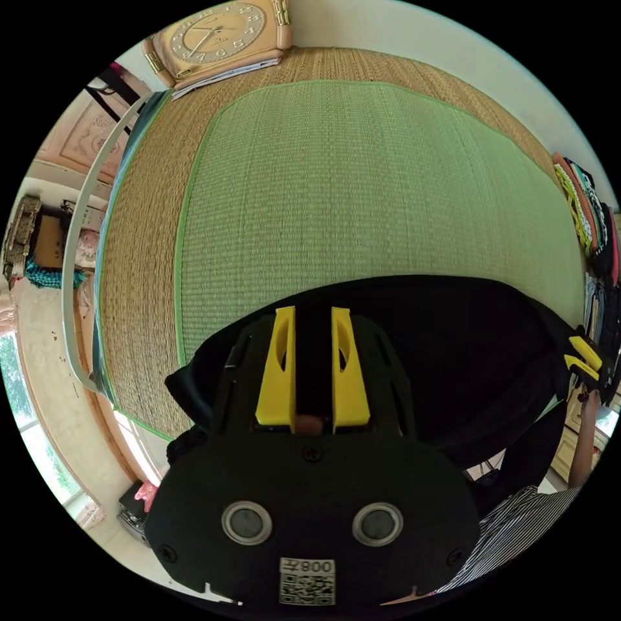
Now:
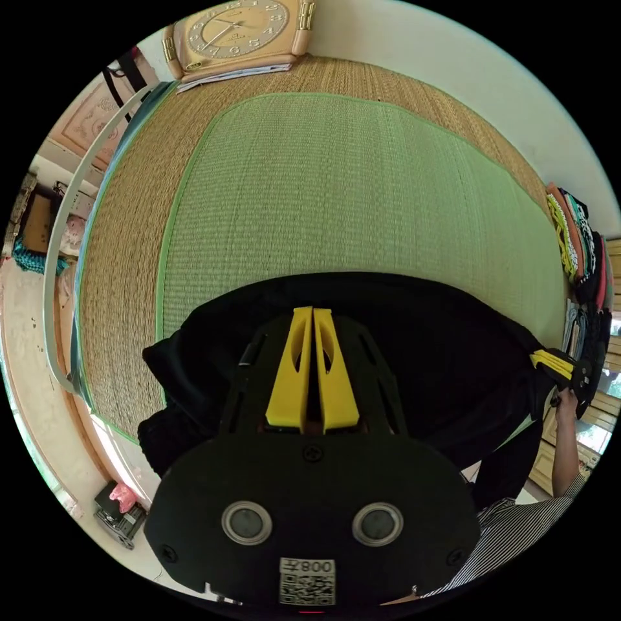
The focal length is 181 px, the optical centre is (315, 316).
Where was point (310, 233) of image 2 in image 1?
[319, 208]
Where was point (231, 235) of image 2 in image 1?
[243, 218]
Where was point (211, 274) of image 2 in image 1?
[225, 257]
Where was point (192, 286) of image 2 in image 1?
[208, 271]
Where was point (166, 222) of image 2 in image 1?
[179, 214]
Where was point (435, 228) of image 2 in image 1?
[443, 194]
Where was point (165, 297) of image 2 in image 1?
[182, 284]
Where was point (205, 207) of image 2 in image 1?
[215, 196]
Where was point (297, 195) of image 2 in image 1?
[303, 174]
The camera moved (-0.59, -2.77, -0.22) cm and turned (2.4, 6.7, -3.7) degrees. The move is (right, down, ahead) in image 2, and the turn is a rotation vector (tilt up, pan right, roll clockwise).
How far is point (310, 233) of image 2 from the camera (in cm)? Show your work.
Same point in image 1: (319, 208)
Lens distortion: too large to triangulate
Depth by eye ≈ 24.1 cm
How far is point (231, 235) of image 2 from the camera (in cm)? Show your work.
Same point in image 1: (243, 218)
Lens distortion: too large to triangulate
Depth by eye ≈ 23.6 cm
